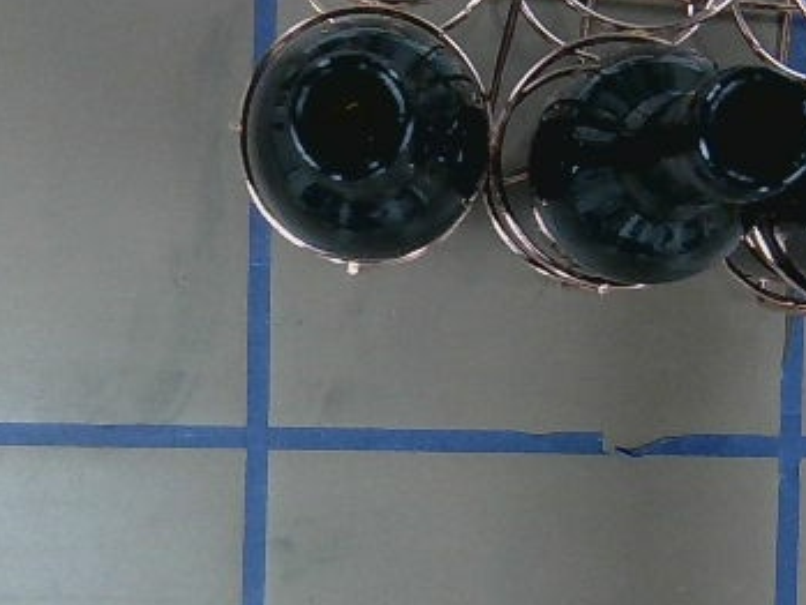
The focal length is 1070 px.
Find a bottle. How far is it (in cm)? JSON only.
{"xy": [389, 84], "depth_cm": 22.5}
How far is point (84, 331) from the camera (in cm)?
47.1
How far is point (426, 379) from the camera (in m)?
0.475
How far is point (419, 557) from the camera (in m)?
0.477
